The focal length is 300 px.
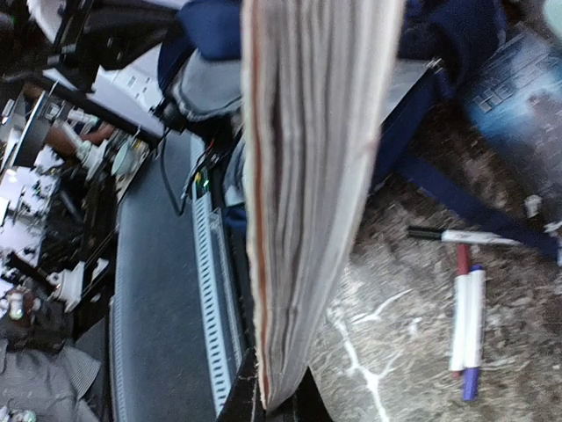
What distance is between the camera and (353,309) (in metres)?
0.303

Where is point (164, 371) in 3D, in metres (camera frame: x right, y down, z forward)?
(-0.196, 0.288, 0.467)

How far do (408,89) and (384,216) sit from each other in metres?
0.145

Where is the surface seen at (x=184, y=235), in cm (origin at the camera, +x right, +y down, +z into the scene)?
(-16.9, 4.6, 56.1)

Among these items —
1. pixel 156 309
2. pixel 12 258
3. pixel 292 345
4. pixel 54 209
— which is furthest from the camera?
pixel 54 209

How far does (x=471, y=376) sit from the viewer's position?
19.4cm

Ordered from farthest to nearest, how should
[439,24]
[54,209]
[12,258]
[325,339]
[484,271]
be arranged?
1. [54,209]
2. [12,258]
3. [325,339]
4. [484,271]
5. [439,24]

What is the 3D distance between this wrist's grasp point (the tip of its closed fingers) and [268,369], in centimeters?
3.1

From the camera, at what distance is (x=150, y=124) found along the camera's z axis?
81.4 cm

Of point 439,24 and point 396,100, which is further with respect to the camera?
point 396,100

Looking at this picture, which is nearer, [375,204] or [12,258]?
[375,204]

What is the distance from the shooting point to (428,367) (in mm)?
229

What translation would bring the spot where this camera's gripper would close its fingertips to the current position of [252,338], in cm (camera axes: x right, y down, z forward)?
(-2.8, 11.8, 28.4)

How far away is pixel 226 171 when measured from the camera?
510mm

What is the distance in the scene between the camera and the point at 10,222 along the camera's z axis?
2363 millimetres

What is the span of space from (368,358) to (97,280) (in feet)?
2.675

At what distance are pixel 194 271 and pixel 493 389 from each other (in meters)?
0.462

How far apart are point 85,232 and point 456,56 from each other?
3.551 m

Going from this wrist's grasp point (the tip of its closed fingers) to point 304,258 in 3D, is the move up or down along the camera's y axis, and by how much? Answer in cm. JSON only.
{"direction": "up", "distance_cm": 4.3}

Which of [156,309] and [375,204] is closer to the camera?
[375,204]

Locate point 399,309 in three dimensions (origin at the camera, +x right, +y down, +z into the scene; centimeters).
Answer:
(12.5, 9.7, 27.1)

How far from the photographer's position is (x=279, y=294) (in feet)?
0.198

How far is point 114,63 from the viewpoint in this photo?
21.5cm

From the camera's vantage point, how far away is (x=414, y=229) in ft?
0.936

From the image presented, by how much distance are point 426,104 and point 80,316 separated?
3.794ft

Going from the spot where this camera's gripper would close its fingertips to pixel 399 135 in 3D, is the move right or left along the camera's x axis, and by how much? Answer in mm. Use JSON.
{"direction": "right", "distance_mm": 112}

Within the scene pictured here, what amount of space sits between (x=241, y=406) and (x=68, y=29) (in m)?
0.268
